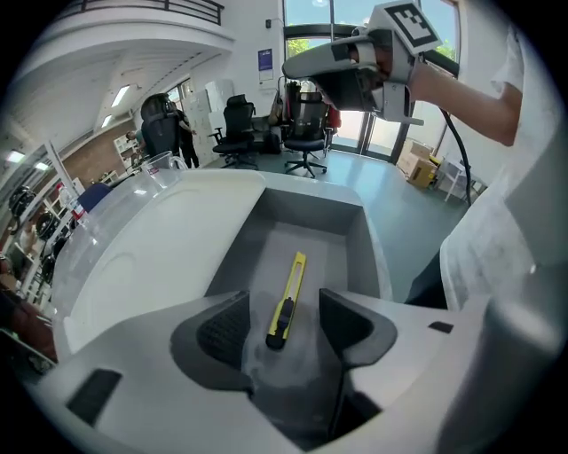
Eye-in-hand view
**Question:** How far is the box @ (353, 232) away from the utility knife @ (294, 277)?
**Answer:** ~89 millimeters

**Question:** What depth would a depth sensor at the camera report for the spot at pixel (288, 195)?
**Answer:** ~155 millimeters

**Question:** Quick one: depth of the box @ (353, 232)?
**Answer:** ~151 millimeters

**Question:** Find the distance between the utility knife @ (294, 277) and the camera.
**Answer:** ~132 millimeters

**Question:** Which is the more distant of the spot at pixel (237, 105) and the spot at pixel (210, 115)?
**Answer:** The spot at pixel (210, 115)

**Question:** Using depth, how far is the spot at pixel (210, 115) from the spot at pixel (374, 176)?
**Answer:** ~3421 millimeters

